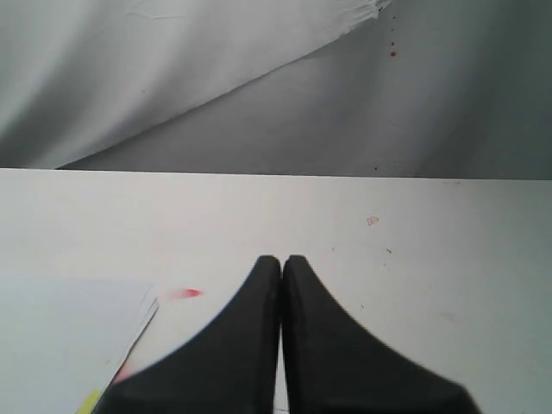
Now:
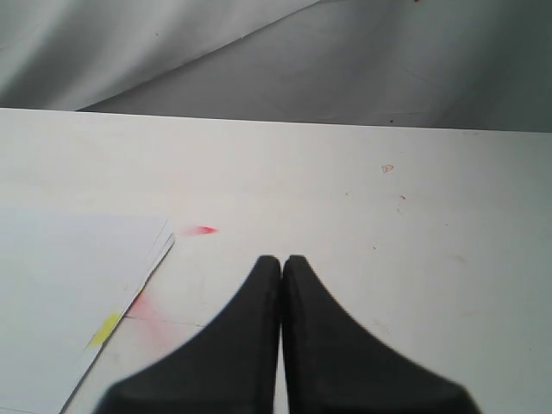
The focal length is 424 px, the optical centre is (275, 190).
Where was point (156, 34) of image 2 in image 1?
[144, 91]
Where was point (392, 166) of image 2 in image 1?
[377, 219]
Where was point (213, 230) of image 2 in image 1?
[198, 293]
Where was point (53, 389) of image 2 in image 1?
out of view
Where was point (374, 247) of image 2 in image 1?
[362, 306]
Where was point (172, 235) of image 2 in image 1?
[157, 299]
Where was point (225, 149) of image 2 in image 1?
[211, 205]
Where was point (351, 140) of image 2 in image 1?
[336, 192]
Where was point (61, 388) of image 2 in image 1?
out of view
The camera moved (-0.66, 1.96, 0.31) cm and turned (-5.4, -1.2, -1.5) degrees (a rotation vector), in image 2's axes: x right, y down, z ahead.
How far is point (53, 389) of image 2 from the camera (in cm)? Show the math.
In image 1: out of view, so can't triangulate
Estimated depth ≈ 30.0 cm
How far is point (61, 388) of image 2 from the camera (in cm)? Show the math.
In image 1: out of view, so can't triangulate
Estimated depth ≈ 30.0 cm
